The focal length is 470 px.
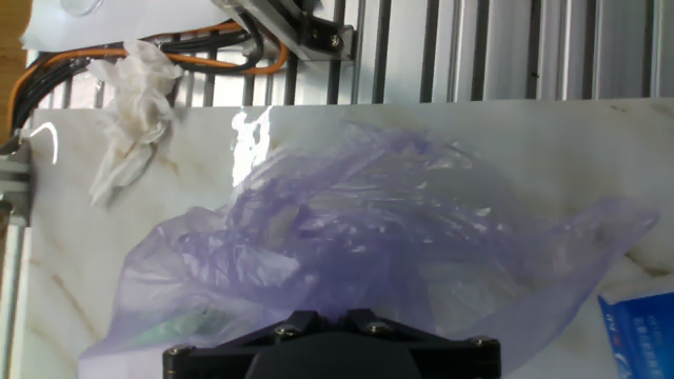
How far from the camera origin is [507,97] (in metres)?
0.37

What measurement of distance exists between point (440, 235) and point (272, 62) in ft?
0.70

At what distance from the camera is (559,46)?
0.36 m

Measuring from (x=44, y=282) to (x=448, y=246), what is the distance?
15.53 inches

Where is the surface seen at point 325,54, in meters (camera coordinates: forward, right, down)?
(0.392, -0.012, -0.108)

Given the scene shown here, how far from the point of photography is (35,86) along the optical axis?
483 mm

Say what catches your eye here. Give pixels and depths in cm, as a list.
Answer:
- crumpled white tissue (133, 116): 43.0 cm

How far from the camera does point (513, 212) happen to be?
13.97 inches

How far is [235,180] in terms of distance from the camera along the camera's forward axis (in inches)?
16.62

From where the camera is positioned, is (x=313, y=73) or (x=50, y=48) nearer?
(x=313, y=73)

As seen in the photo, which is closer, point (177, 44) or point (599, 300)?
point (599, 300)

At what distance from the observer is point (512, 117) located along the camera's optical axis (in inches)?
14.38

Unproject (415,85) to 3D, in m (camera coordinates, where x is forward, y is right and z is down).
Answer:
(0.389, 0.061, -0.081)

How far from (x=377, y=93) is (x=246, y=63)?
116 mm

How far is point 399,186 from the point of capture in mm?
345

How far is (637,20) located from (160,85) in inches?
15.37

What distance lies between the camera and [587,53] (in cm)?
35.7

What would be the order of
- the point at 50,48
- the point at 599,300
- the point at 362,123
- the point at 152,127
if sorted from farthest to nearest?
the point at 50,48 > the point at 152,127 > the point at 362,123 > the point at 599,300
